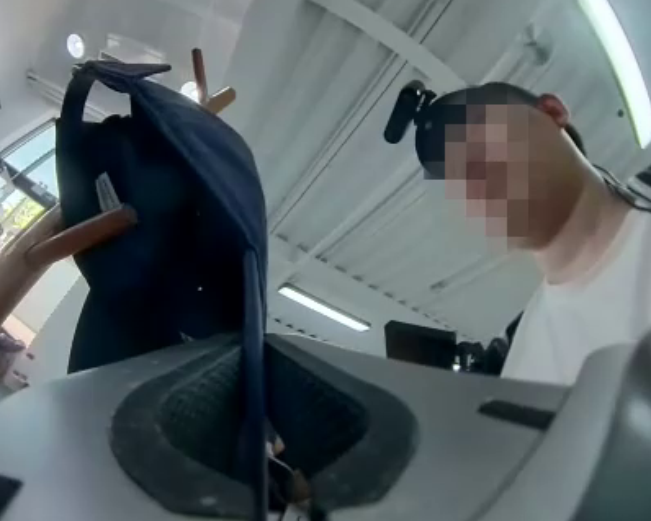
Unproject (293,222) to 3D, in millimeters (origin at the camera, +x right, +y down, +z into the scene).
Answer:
(-305, -367, 2414)

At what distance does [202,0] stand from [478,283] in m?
5.886

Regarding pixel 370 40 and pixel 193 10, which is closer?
pixel 370 40

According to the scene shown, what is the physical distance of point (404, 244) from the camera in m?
2.518

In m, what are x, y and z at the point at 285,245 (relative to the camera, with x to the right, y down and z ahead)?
(-0.418, -0.151, 2.620)

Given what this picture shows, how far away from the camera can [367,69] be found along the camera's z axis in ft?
4.223

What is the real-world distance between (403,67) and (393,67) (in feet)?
0.205

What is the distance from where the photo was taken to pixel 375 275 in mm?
2962

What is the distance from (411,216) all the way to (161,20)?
207.90 inches

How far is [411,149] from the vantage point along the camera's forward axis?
1.718 metres

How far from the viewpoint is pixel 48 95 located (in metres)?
2.490

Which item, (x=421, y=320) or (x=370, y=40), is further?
(x=421, y=320)

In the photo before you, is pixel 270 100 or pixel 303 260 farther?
pixel 303 260

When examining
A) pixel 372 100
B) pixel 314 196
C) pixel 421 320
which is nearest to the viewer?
pixel 372 100

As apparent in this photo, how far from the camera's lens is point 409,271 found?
112.50 inches

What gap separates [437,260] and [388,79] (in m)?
1.889

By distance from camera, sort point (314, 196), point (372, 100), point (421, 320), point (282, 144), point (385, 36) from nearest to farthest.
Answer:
1. point (385, 36)
2. point (372, 100)
3. point (282, 144)
4. point (314, 196)
5. point (421, 320)

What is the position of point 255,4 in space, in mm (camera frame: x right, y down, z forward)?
(-259, -1271, 795)

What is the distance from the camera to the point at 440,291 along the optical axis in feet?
10.199

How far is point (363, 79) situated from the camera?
133.8 cm

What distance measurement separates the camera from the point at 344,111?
1.519 metres

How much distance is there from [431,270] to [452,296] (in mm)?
675

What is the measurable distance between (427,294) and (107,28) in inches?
286.71
